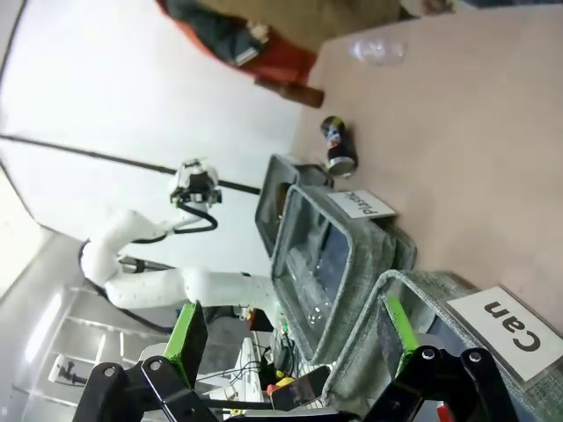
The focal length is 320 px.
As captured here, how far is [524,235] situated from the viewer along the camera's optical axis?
24.9 cm

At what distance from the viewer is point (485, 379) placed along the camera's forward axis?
0.078 metres

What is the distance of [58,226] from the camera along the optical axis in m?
1.677

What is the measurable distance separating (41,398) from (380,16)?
3.782m

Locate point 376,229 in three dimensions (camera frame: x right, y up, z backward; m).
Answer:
(0.127, -0.016, -0.417)

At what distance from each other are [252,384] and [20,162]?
5.142 feet

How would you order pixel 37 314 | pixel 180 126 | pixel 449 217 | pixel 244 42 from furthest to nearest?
pixel 37 314 > pixel 180 126 > pixel 244 42 > pixel 449 217

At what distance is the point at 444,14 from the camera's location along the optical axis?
15.46 inches

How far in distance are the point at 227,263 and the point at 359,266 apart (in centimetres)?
162.8

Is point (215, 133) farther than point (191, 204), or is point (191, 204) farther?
point (215, 133)

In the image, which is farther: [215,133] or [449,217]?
[215,133]

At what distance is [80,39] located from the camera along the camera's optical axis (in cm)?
105.4

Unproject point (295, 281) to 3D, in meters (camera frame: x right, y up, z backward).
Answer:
(0.025, -0.123, -0.599)

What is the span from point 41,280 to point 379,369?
10.772ft

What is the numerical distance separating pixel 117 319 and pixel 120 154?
2910mm

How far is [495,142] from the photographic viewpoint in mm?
299

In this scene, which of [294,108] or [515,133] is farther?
[294,108]

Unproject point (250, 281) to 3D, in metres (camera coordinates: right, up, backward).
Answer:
(-0.105, -0.215, -1.044)

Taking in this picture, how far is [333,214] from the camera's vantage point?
17.65 inches

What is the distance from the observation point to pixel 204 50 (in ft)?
3.750

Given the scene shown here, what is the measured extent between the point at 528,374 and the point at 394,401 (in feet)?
0.558

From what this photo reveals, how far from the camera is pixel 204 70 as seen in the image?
1.226 m

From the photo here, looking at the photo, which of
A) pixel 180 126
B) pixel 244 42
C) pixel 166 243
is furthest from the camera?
pixel 166 243
